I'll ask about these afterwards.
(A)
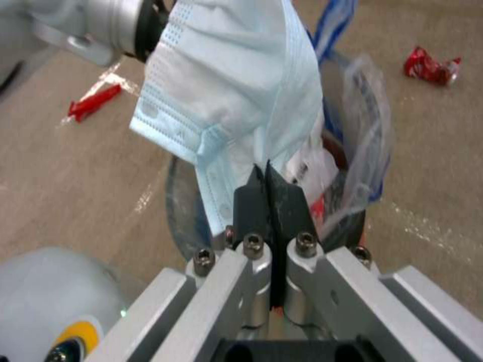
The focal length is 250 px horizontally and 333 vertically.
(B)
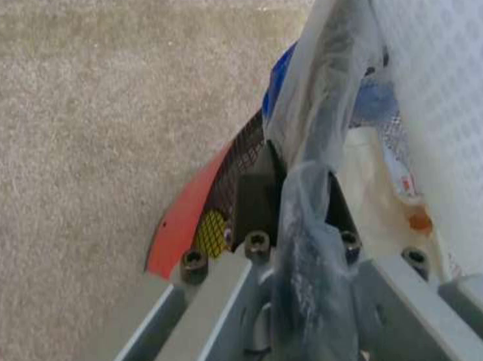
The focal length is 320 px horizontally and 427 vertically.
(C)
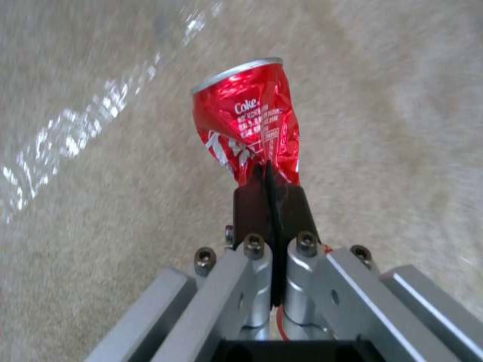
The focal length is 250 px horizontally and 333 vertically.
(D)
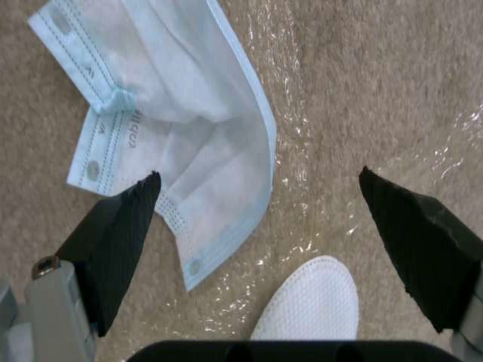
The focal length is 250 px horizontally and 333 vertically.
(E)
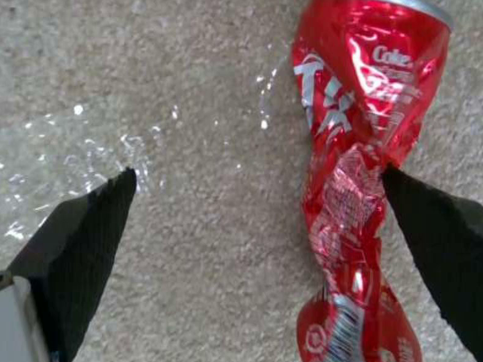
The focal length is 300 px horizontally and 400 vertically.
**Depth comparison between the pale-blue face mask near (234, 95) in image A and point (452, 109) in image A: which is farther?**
Point (452, 109) in image A

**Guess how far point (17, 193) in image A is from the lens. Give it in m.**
~0.906 meters

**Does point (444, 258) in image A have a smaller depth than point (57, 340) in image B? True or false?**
False

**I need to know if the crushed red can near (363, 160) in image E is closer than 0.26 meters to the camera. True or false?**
True

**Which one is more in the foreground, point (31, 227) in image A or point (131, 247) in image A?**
Point (131, 247) in image A

